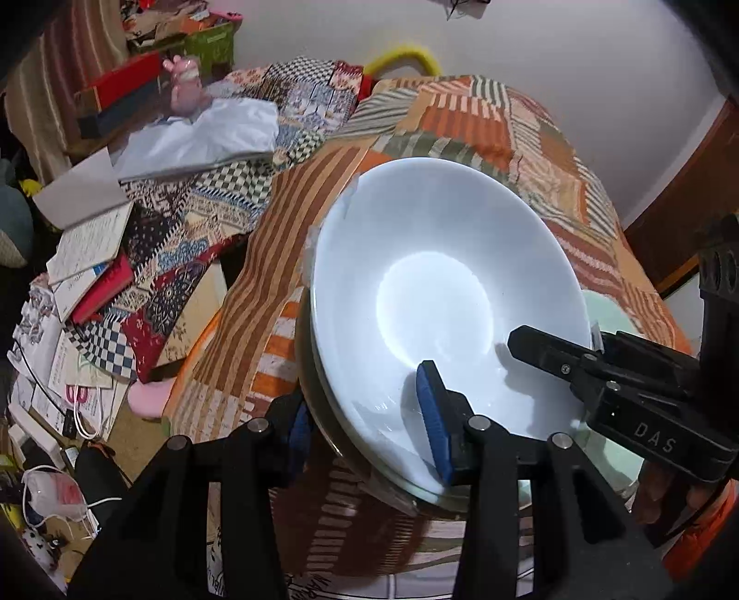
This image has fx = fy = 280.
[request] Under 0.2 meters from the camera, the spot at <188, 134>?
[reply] no
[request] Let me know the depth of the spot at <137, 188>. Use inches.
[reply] ~15 inches
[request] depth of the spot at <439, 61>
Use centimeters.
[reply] ~108 centimeters
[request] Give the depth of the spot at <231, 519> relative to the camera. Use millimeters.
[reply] ~40 millimeters
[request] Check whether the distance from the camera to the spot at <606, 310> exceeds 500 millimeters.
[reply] no
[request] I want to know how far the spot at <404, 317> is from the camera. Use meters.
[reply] ~0.14 meters
